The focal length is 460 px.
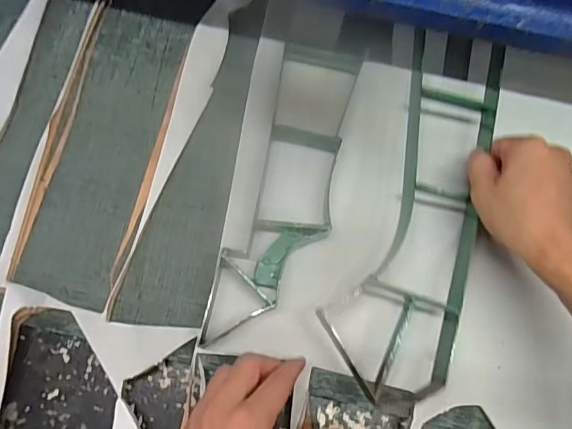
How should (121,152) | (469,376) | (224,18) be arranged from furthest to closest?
(224,18) → (121,152) → (469,376)

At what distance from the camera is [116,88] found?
19.55 inches

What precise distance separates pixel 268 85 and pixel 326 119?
0.243 feet

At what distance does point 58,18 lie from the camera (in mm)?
517

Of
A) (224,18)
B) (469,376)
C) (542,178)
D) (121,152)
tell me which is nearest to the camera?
(542,178)

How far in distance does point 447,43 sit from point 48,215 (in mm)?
461

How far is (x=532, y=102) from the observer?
508 mm

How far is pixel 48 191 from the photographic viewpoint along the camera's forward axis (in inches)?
18.34

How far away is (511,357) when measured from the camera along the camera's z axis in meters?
0.423

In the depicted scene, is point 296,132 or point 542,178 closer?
point 542,178

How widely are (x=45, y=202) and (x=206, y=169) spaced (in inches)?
6.40

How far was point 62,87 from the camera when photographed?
0.497 metres

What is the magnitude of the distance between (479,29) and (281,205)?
237 millimetres

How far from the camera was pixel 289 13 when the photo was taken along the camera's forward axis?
20.27 inches

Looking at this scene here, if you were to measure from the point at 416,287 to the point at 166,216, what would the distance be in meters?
0.254

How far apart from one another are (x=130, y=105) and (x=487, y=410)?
45.6 cm

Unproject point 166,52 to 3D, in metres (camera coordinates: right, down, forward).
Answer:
(-0.132, -0.179, 0.511)

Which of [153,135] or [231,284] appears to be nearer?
[231,284]

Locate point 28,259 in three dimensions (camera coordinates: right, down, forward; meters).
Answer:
(-0.247, 0.043, 0.446)

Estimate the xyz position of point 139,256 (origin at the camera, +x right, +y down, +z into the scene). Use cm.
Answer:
(-14.2, 4.1, 44.9)

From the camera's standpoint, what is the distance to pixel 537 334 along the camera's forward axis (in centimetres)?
43.0

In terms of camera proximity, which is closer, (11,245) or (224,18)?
(11,245)

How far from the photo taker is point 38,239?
1.484ft
